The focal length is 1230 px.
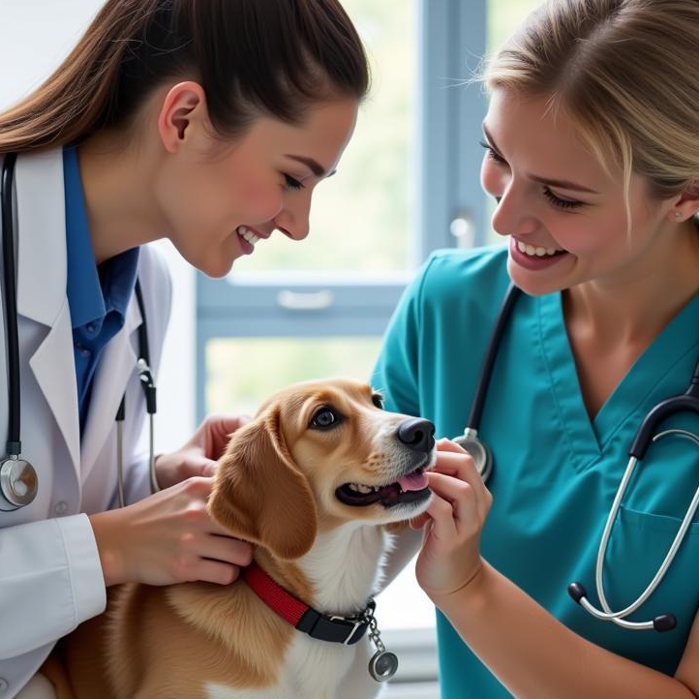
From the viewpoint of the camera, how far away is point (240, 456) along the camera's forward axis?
1282mm

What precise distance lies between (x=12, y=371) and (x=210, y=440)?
15.4 inches

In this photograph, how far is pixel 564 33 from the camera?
56.9 inches

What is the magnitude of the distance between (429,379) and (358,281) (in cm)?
165

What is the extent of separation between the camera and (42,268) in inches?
49.8

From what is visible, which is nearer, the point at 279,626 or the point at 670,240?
the point at 279,626

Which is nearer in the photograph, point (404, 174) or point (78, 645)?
point (78, 645)

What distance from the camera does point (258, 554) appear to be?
1311 mm

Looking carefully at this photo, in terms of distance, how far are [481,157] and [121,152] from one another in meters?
2.06

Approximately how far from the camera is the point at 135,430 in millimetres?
1526

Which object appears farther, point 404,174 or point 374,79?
point 404,174

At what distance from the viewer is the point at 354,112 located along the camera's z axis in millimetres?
1401

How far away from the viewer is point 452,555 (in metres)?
1.25

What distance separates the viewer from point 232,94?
51.7 inches

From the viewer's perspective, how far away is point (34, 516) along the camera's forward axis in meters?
1.27

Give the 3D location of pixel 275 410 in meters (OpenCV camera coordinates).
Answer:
(-0.08, 0.07, 1.34)

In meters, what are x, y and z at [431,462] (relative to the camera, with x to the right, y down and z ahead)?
(0.09, 0.12, 1.28)

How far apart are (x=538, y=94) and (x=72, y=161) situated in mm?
537

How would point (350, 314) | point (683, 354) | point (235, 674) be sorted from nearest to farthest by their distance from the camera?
point (235, 674) < point (683, 354) < point (350, 314)

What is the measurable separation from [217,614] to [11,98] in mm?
1890

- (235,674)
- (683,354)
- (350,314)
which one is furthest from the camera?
(350,314)

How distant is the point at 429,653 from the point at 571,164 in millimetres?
1523

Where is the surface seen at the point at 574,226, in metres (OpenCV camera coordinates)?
(0.26, -0.14, 1.43)
